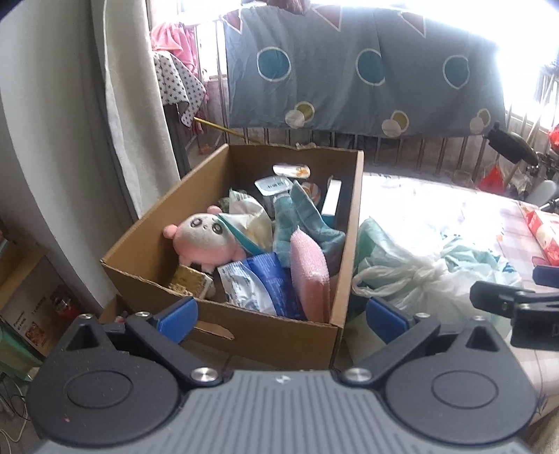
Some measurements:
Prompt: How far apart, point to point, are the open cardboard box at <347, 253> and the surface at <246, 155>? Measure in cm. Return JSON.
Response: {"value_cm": 37.0}

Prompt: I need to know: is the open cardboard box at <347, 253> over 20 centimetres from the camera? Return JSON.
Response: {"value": true}

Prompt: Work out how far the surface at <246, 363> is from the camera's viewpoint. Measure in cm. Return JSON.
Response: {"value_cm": 27.4}

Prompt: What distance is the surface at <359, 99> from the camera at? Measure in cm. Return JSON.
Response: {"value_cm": 129.9}

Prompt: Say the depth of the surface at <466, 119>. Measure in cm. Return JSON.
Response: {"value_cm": 115.7}

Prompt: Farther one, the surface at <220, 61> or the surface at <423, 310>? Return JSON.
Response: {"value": "surface at <220, 61>"}

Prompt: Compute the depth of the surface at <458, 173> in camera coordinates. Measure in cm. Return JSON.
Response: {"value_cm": 123.6}

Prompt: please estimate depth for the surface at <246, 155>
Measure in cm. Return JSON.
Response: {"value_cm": 53.7}

